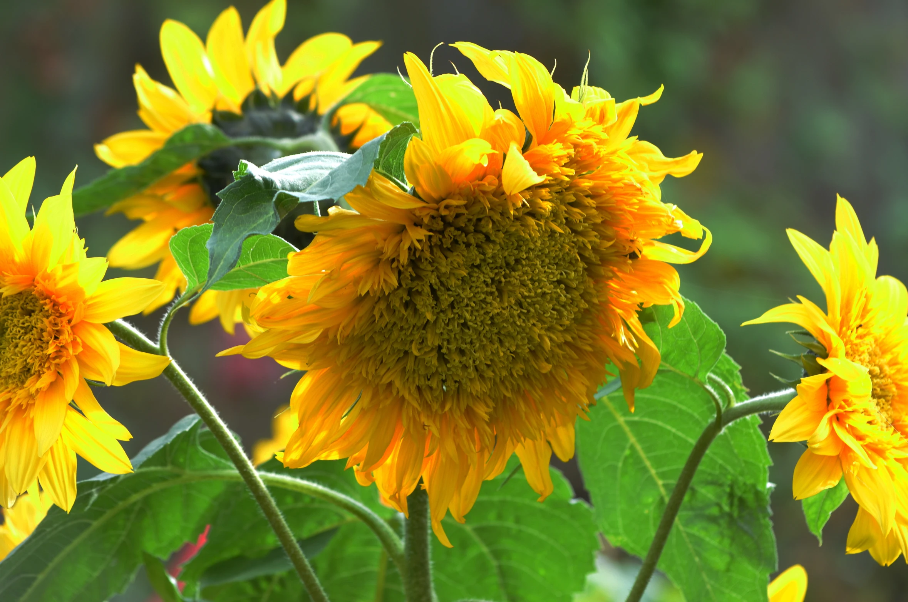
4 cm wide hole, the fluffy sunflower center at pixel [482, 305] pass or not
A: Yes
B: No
B: No
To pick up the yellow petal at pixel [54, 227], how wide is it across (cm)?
1.5 cm
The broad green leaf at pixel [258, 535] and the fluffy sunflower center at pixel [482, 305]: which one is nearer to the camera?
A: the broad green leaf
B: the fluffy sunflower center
B: the fluffy sunflower center
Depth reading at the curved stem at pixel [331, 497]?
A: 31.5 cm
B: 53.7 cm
B: 53.7 cm
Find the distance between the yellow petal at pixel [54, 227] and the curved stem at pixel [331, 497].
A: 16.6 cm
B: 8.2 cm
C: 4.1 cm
A: 16.6 cm
